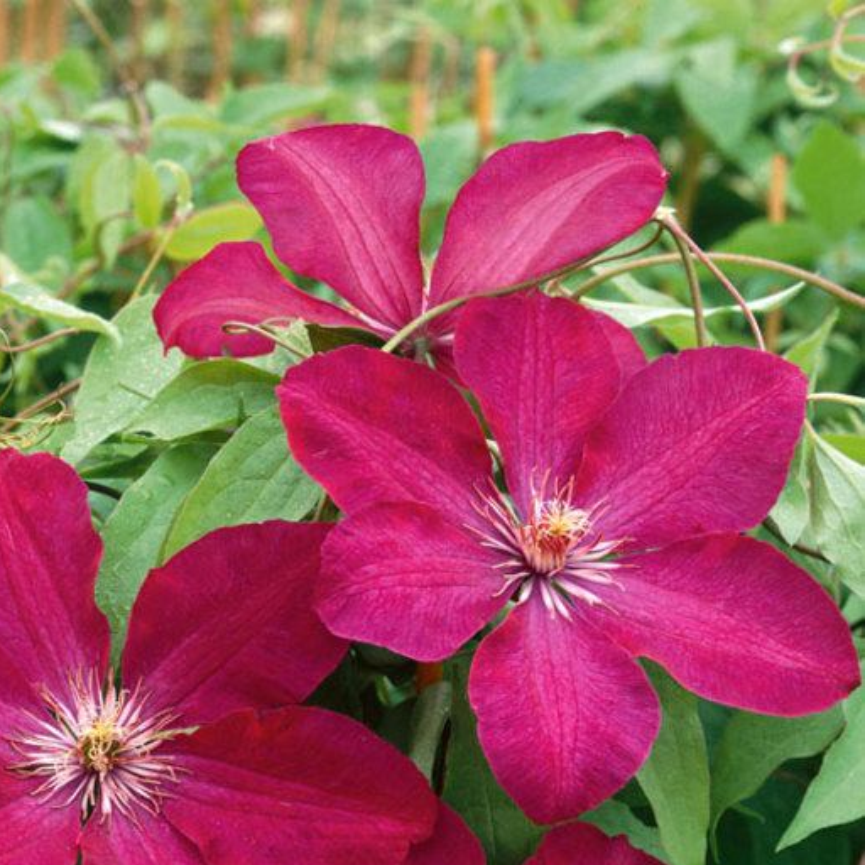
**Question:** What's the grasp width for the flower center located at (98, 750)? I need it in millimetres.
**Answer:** 37 mm

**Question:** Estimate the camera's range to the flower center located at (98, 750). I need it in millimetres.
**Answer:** 550 mm

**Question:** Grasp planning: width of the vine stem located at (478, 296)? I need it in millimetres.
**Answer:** 2 mm

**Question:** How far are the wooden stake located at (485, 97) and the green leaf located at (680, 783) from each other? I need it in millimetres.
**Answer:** 566 mm

